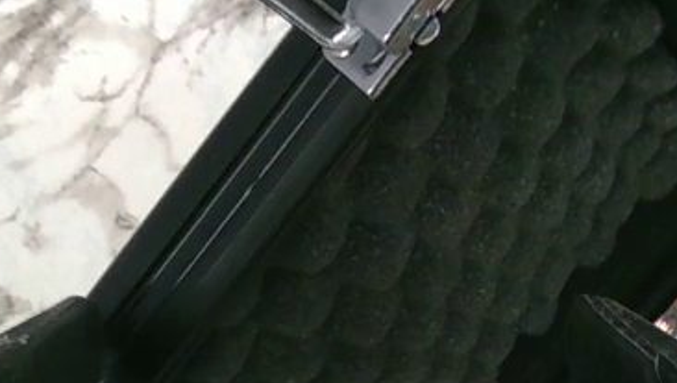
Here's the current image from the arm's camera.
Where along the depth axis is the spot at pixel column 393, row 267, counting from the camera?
Approx. 0.195 metres.
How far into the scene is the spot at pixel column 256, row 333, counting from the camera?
Approx. 0.176 metres.
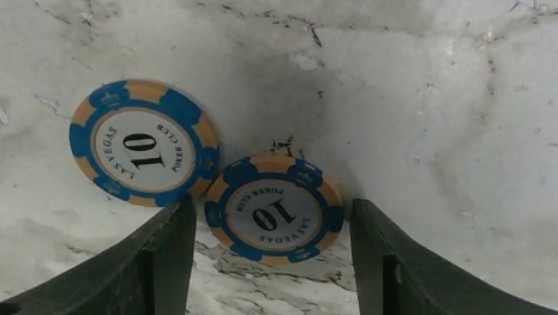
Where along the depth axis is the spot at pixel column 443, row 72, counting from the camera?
Approx. 0.123 metres.
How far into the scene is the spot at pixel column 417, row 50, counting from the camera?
Approx. 0.121 metres.
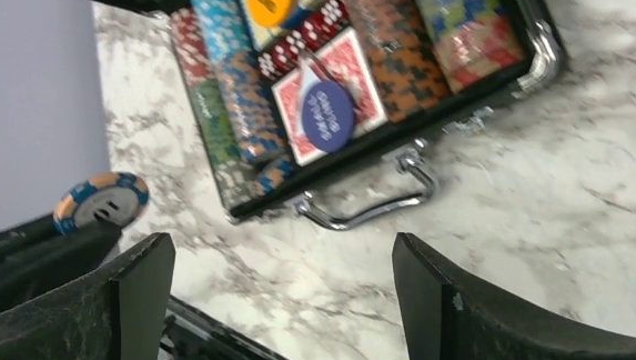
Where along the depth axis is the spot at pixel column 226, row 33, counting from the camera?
Approx. 0.379 metres.
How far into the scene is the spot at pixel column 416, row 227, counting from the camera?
Approx. 0.331 metres.
